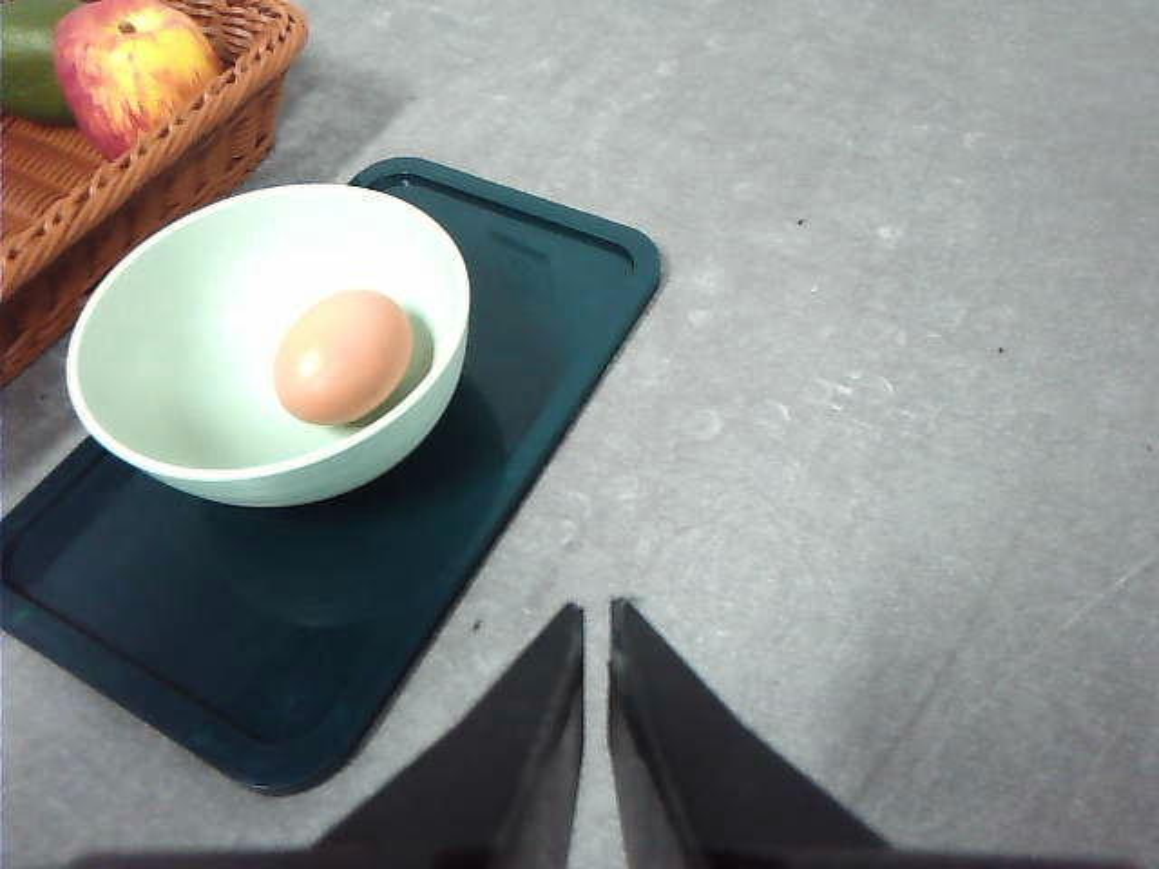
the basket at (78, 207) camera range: 12 in
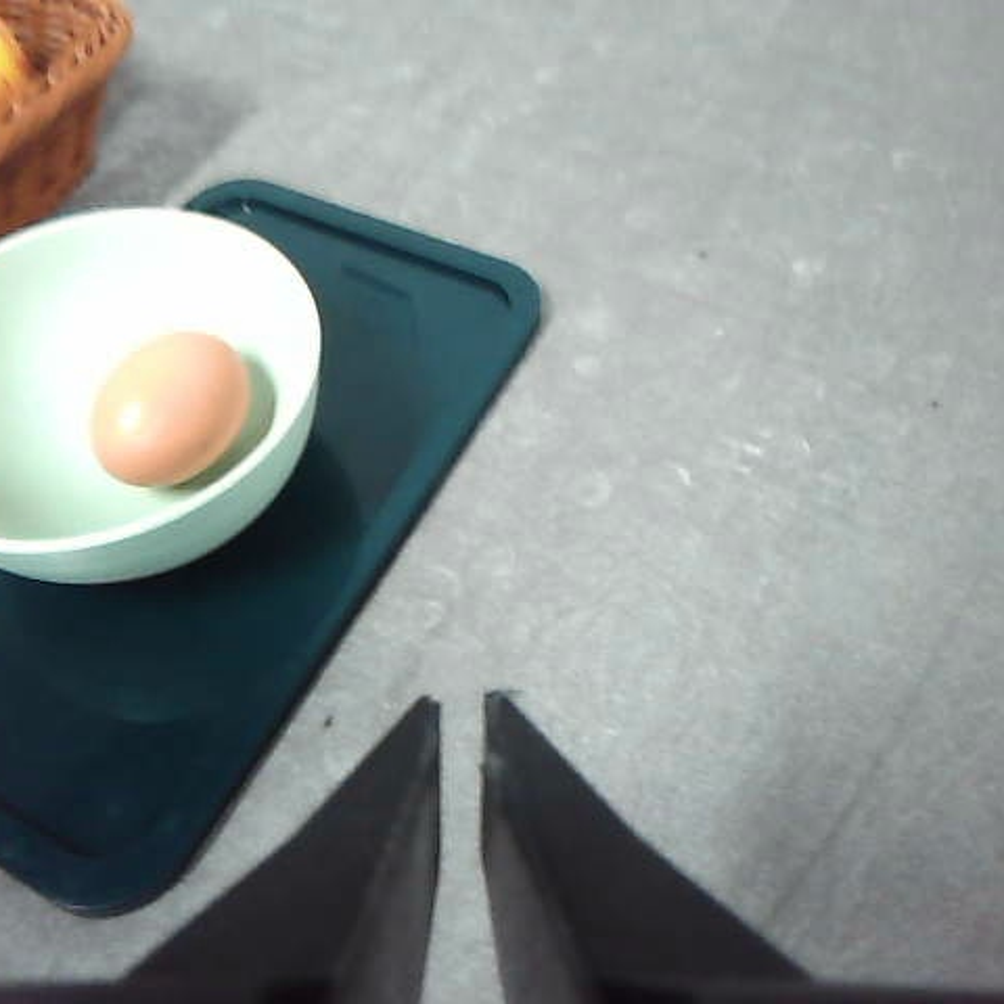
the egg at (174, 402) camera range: 11 in
